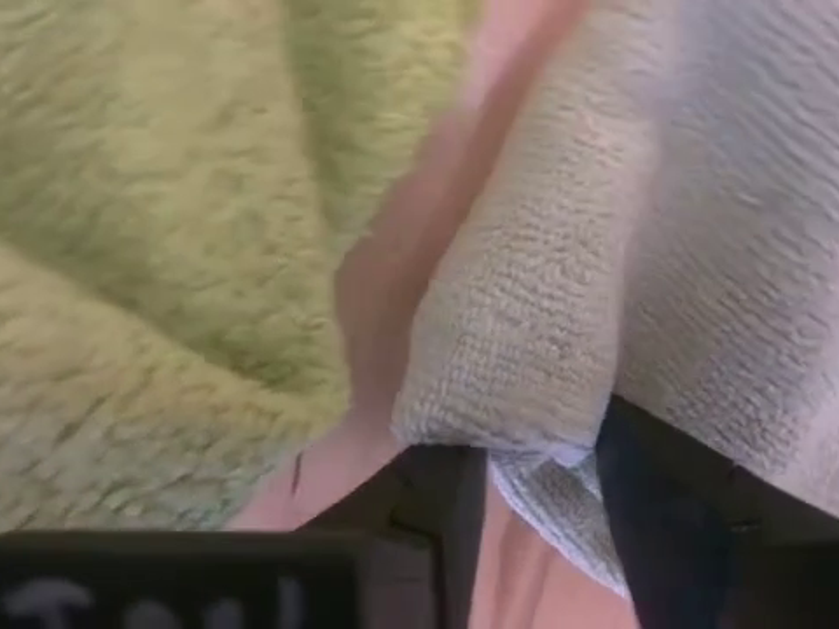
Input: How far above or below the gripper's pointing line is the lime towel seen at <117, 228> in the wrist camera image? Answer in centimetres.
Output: up by 3.9 centimeters
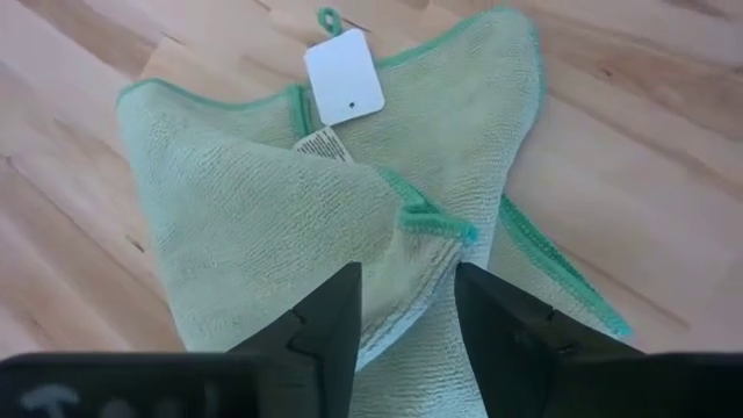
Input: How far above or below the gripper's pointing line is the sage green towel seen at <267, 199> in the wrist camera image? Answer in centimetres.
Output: up by 0.3 centimeters
